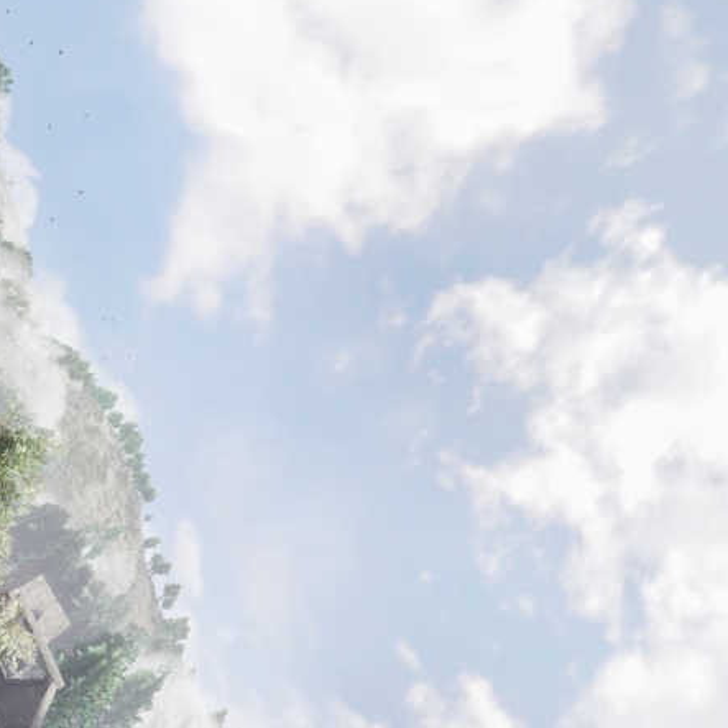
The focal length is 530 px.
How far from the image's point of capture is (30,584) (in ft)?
140

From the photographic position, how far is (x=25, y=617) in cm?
2186

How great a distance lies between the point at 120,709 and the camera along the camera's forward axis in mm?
50740

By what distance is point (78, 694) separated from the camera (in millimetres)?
27107

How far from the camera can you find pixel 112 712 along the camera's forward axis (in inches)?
1985

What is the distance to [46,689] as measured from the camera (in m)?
21.7

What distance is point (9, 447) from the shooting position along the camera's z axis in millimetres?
5003
